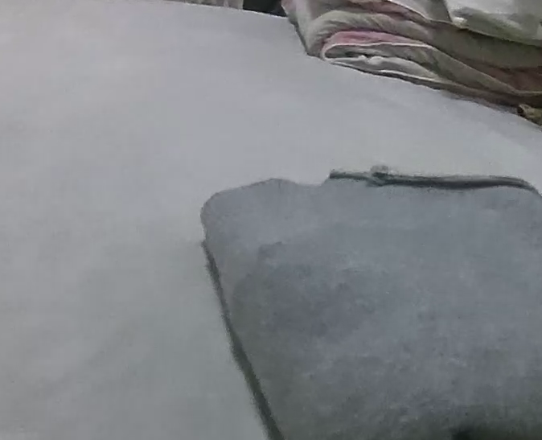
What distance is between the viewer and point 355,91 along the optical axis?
0.74 meters

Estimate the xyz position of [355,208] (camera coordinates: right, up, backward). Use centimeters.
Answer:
(3.2, 0.4, -23.1)

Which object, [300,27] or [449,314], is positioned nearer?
[449,314]

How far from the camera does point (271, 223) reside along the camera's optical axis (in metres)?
0.22

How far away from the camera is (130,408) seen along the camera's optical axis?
17.0cm

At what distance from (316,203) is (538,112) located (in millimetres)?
791

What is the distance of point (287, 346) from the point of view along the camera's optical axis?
0.536 ft

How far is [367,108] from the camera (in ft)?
2.15

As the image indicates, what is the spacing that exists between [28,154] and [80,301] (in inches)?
6.62

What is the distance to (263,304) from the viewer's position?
180 mm

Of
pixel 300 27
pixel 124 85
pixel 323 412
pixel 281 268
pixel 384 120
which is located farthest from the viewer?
pixel 300 27

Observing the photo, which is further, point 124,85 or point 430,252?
point 124,85

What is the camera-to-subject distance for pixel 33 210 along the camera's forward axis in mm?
277

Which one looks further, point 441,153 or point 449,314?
point 441,153

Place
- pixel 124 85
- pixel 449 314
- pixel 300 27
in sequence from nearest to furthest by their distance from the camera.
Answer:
pixel 449 314
pixel 124 85
pixel 300 27

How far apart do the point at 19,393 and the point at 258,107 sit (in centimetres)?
41.8

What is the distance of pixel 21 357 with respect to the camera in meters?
0.18

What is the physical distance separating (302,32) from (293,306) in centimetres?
102.1

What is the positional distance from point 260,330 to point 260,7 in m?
1.84

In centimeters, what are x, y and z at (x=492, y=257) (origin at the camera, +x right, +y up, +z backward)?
(7.6, -1.2, -19.7)

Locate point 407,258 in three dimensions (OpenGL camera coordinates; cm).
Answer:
(4.4, -1.2, -18.8)

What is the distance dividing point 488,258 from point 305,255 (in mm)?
64

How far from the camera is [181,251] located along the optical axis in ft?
0.87
